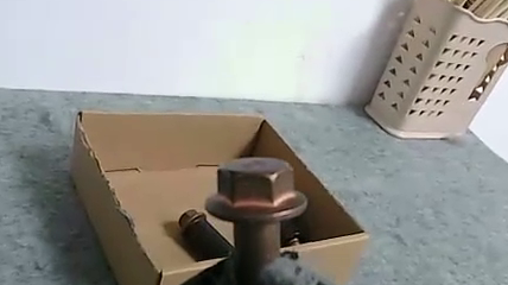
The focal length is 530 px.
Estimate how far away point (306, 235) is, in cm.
39.3
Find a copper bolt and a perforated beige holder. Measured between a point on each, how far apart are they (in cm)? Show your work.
Copper bolt: pixel (256, 263), depth ≈ 11.2 cm
Perforated beige holder: pixel (448, 48), depth ≈ 56.0 cm
Difference across the image ≈ 24.7 cm
Depth difference = 56.0 - 11.2 = 44.8 cm
Straight-line distance = sqrt(difference across the image^2 + depth difference^2) = sqrt(24.7^2 + 44.8^2) = 51.2 cm
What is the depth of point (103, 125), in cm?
36.6
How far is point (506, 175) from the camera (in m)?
0.63
